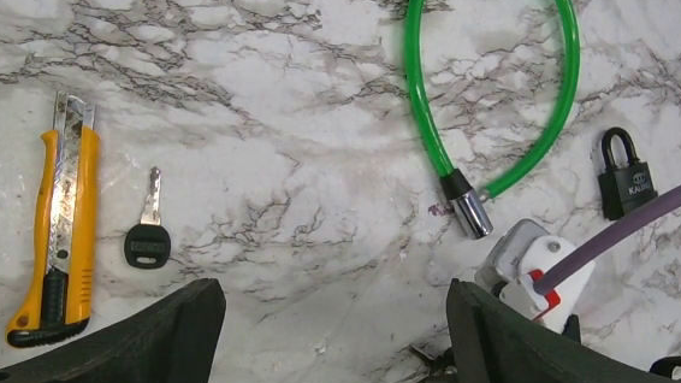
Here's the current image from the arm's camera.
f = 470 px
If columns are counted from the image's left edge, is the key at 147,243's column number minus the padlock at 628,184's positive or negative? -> Negative.
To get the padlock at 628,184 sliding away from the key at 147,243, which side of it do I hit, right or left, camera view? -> Left.
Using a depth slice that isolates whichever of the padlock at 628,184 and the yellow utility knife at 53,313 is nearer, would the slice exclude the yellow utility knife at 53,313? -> No.
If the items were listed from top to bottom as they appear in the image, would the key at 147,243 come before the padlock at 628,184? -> No.
